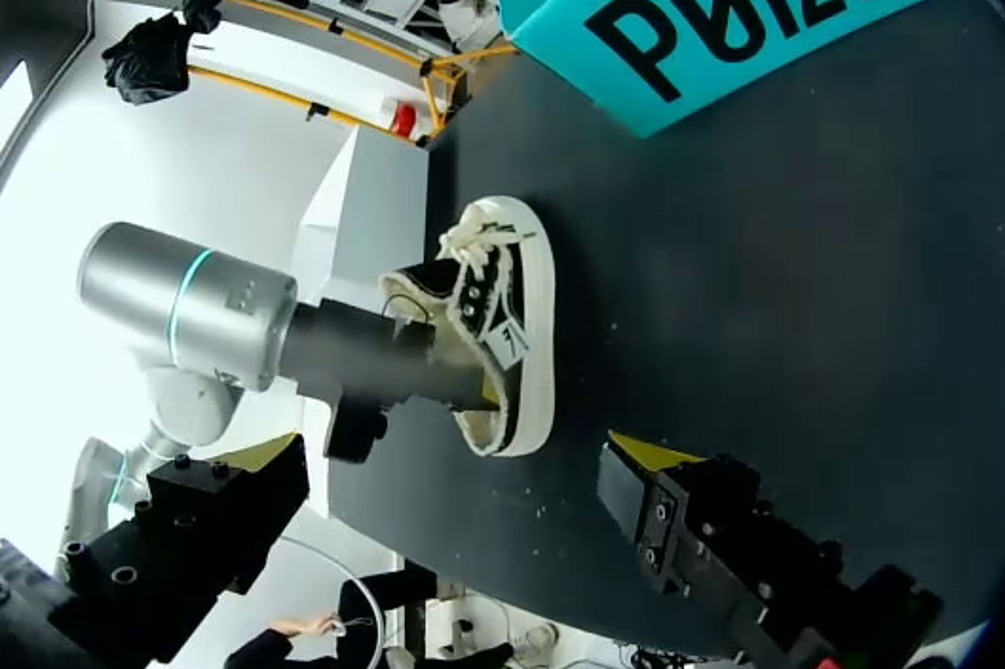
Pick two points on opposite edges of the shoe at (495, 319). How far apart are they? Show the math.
True span ≈ 18.4 cm
Opposite edges: (445, 235), (554, 416)
Apparent span = sqrt((554 - 445)^2 + (416 - 235)^2) = 211 px
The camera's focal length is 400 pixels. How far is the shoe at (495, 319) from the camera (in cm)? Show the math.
Depth = focal length * true span / apparent span = 400 * 18.4 / 211 = 34.9 cm
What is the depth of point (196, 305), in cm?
23.8
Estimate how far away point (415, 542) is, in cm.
46.1
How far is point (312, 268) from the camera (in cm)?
84.7
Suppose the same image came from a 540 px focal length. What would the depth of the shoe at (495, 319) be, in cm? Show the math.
Depth = focal length * true span / apparent span = 540 * 18.4 / 211 = 47.1 cm
